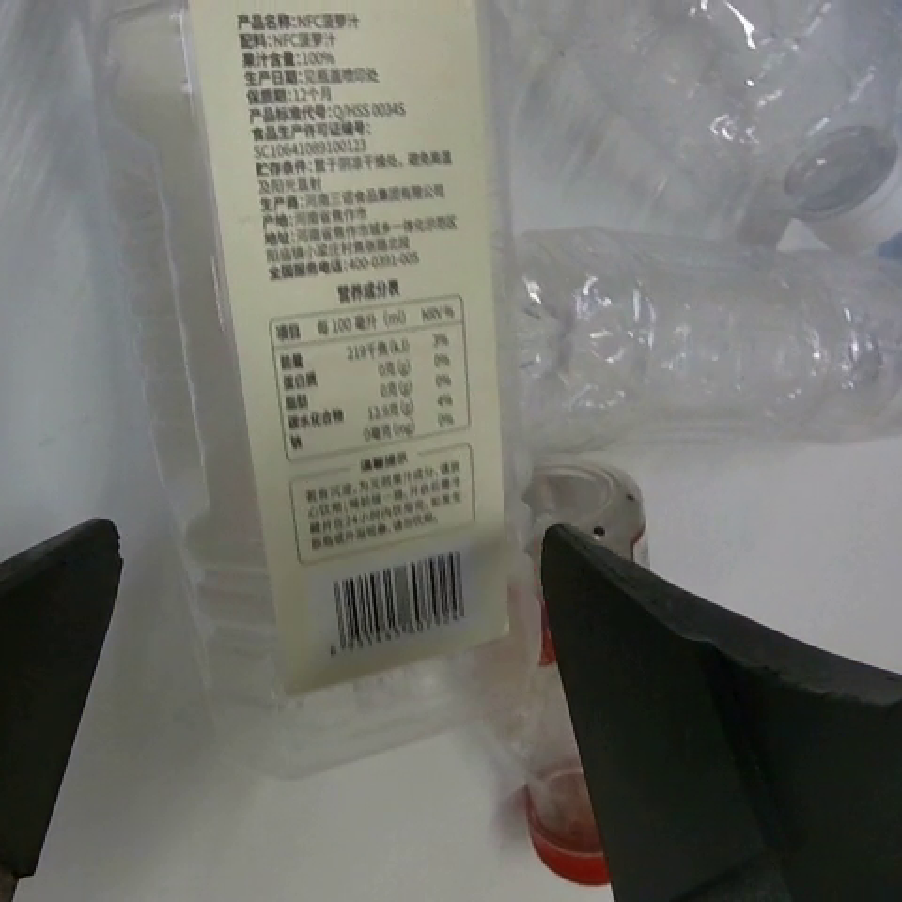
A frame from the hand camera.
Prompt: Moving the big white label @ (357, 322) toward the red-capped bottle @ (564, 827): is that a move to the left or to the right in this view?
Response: Right

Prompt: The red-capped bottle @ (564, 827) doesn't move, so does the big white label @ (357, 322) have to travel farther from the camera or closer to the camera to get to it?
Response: Farther

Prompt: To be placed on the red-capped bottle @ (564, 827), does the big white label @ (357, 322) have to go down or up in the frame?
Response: Down

